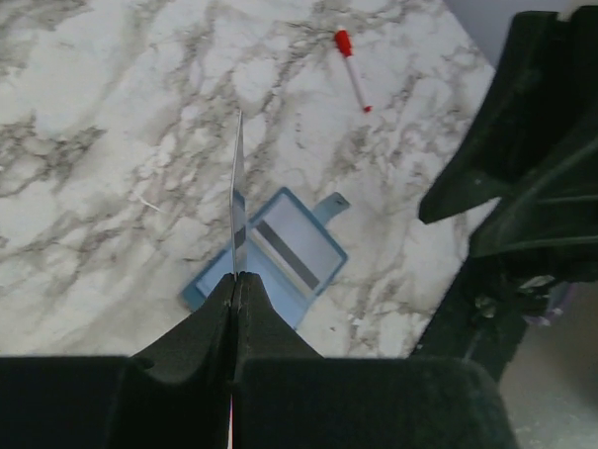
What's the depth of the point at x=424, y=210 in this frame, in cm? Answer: 24.5
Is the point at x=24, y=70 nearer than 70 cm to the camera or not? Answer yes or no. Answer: Yes
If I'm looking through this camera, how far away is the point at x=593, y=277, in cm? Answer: 49.8
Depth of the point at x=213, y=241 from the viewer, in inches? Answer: 15.3
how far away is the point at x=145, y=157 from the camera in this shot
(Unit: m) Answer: 0.374
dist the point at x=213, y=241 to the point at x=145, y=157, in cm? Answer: 9.7
